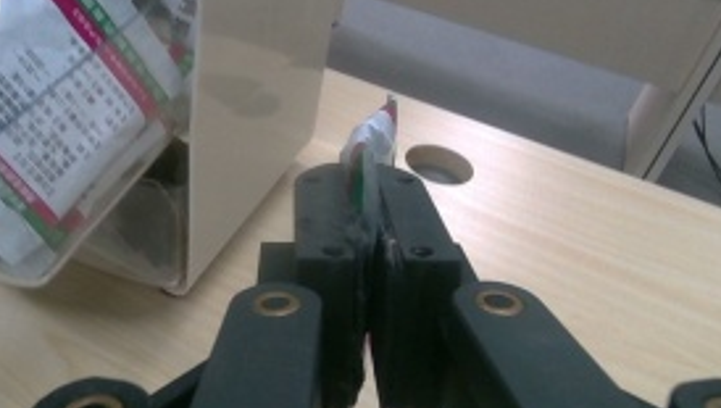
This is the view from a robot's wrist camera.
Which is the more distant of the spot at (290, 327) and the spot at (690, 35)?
The spot at (690, 35) is the farther one.
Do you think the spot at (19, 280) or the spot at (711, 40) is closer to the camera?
The spot at (19, 280) is closer to the camera.
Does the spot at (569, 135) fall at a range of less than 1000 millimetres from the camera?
no
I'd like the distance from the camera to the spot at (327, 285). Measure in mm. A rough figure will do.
80 millimetres, roughly.
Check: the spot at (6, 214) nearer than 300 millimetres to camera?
yes
